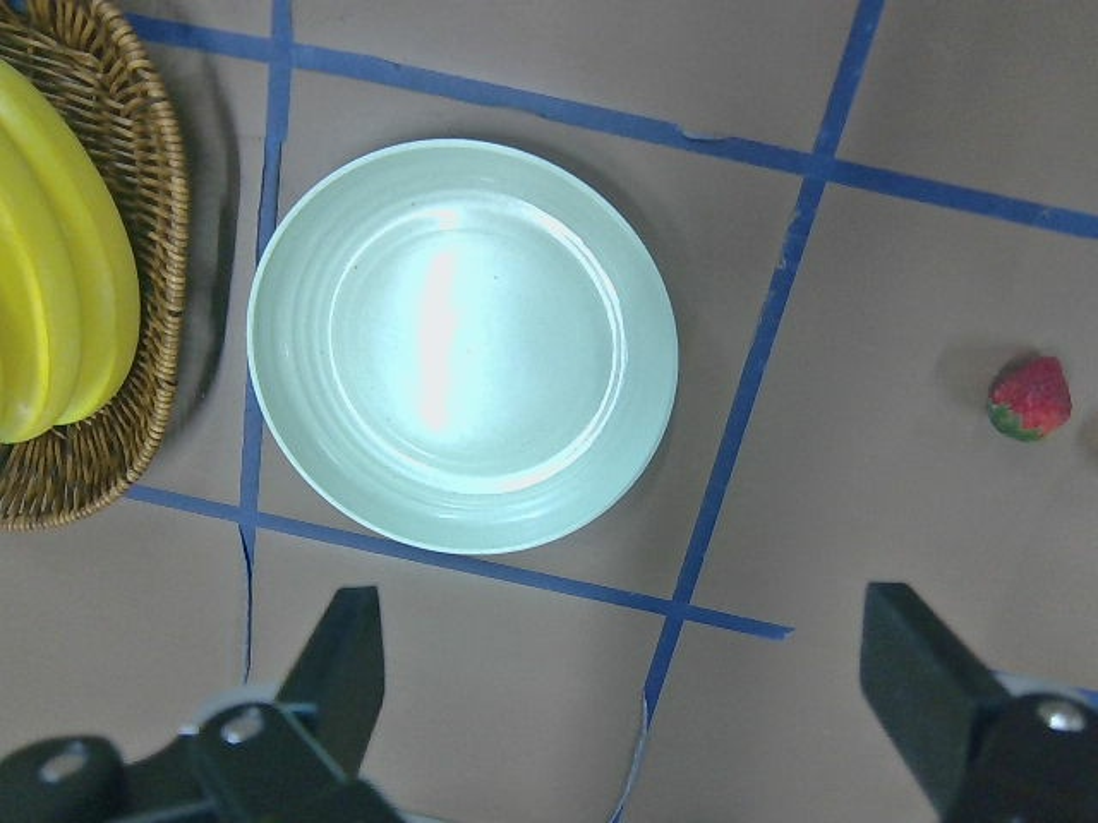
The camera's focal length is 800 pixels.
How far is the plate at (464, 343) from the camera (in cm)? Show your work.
Physical size ≈ 19.7 cm
Opposite edges: (247, 346), (676, 346)
Apparent size = 676 - 247 = 429 px
Distance = focal length · physical size / apparent size = 800 · 19.7 / 429 = 36.7 cm
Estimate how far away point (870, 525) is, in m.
0.410
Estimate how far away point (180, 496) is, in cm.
43.4
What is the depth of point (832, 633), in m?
0.435
